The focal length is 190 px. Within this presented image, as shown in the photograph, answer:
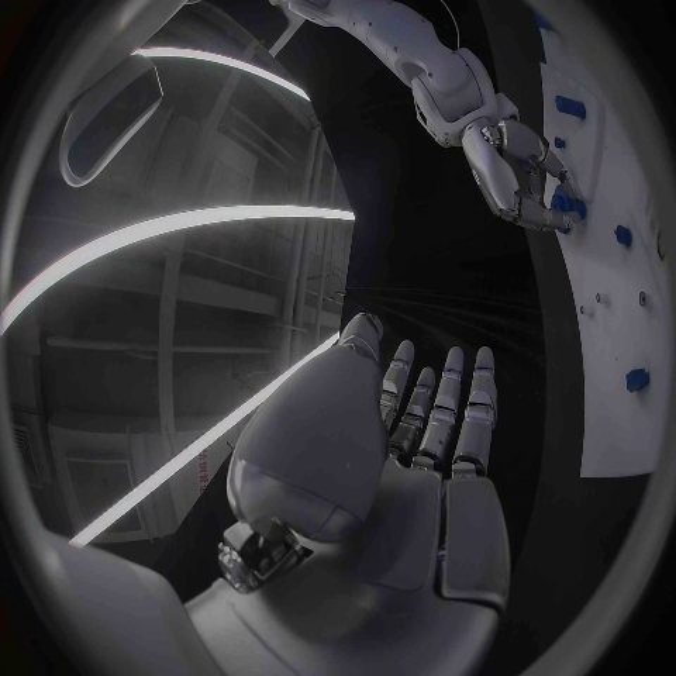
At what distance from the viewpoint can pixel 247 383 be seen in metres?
2.10

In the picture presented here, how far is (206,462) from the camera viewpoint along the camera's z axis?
1.69 m
